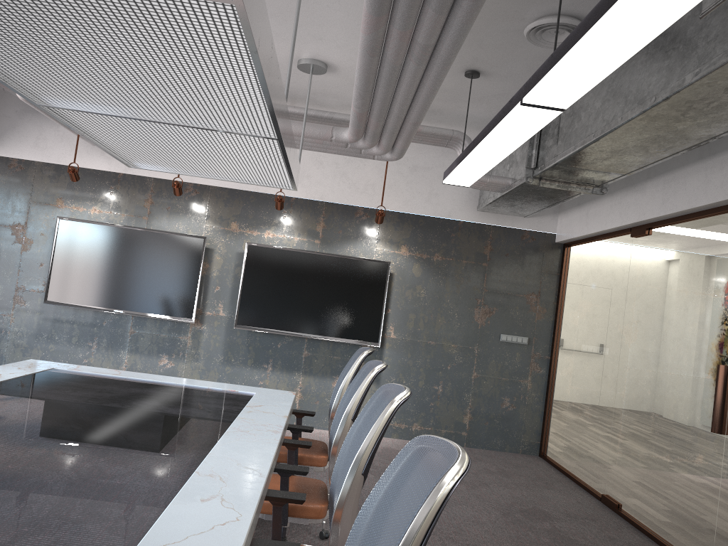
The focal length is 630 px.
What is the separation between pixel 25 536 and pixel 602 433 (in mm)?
5165

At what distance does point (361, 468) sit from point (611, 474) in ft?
13.6

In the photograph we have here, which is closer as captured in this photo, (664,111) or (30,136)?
(664,111)

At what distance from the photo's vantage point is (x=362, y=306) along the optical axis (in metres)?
6.98

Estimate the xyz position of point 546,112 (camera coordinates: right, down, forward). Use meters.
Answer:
(0.86, -0.75, 2.96)

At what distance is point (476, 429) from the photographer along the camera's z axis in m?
7.12

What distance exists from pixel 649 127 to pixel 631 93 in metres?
0.23

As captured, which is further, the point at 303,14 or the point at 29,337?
the point at 29,337

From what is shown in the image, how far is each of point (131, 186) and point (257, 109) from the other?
447 centimetres

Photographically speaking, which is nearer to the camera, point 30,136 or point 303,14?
point 303,14

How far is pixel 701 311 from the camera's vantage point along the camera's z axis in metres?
4.46

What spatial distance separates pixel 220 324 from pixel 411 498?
599cm

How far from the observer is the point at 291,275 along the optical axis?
22.8ft

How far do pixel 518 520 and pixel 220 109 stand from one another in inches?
142

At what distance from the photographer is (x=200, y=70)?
259 centimetres

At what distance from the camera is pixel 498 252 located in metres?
7.22

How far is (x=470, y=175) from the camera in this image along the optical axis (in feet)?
14.6

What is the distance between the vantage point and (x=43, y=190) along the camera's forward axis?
696 cm

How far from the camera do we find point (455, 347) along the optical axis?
281 inches

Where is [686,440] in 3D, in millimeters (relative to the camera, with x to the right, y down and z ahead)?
(2267, 1177, 4434)

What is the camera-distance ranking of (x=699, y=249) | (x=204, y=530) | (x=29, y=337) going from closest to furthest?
(x=204, y=530) → (x=699, y=249) → (x=29, y=337)

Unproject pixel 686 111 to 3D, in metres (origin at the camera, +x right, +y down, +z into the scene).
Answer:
(1.70, -0.85, 3.32)

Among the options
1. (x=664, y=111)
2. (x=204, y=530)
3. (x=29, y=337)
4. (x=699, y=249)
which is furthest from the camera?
(x=29, y=337)
